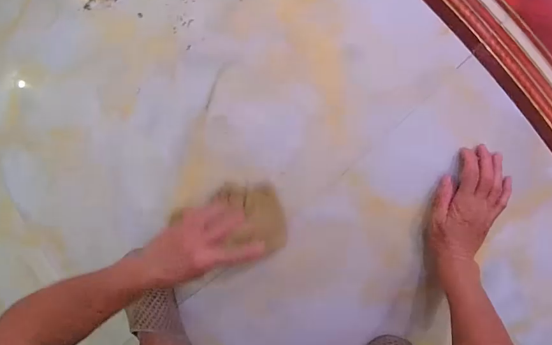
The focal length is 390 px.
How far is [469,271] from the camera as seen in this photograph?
1.427ft

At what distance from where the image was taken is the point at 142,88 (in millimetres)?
574

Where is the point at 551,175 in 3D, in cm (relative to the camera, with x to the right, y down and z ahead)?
(38.3, 2.2, 45.3)

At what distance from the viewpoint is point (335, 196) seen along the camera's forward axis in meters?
0.526

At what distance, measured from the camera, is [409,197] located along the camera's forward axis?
0.504m

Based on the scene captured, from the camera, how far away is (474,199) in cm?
45.1

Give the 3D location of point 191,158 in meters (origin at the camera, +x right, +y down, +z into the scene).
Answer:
(-0.126, -0.019, 0.574)

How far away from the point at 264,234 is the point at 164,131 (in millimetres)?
214

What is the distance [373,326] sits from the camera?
0.542 meters

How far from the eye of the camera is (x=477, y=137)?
1.558 ft

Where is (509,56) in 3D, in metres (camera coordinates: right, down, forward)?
(0.322, -0.147, 0.451)

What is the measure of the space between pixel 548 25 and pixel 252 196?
487 millimetres

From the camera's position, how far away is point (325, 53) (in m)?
0.498

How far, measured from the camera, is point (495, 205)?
466mm
